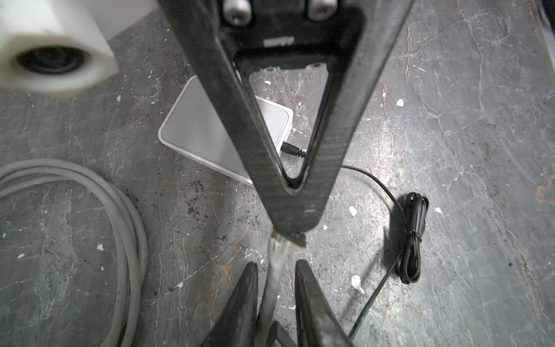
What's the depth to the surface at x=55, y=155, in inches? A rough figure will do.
Looking through the camera, the surface at x=55, y=155 is about 8 inches away.
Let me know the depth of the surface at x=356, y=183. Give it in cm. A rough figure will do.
In this image, the depth of the surface at x=356, y=183 is roughly 17 centimeters.
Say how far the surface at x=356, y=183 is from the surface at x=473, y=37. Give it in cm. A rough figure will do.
As the crow flies, the surface at x=356, y=183 to the surface at x=473, y=37 is 21 centimeters.
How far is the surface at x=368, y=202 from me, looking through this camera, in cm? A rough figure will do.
In camera coordinates, the surface at x=368, y=202 has a depth of 17 centimeters.
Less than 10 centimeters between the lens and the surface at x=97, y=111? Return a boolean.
false
